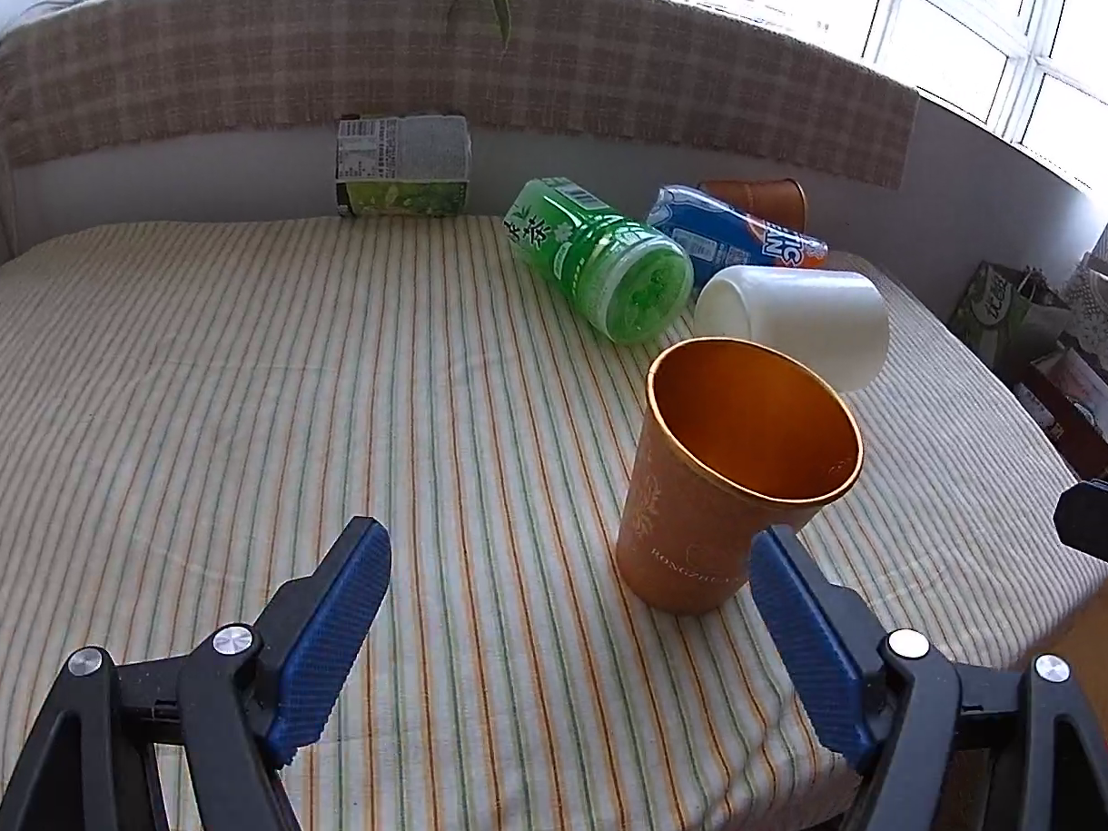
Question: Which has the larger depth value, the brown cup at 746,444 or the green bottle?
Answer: the green bottle

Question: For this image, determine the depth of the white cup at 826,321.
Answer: 26.7 centimetres

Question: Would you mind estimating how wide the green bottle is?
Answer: 5.5 centimetres

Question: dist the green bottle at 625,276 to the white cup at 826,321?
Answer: 10.8 centimetres

